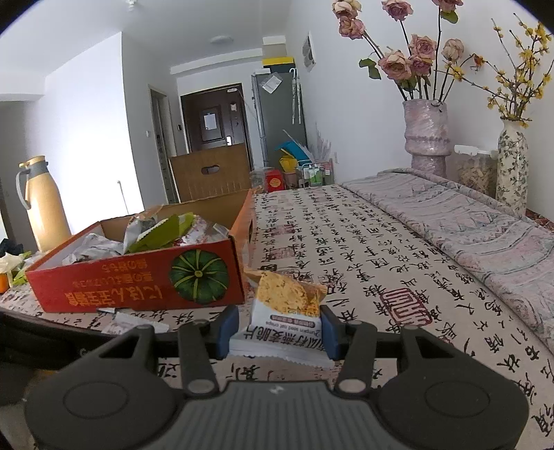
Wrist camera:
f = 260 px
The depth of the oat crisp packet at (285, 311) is 0.13m.
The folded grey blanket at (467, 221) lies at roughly 0.33m from the camera.
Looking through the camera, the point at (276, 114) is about 2.77m away.
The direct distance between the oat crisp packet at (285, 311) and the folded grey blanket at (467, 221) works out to 0.37m.
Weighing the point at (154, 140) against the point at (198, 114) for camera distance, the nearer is the point at (154, 140).
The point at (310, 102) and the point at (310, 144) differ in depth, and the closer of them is the point at (310, 102).
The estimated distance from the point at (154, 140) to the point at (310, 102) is 2.15m.
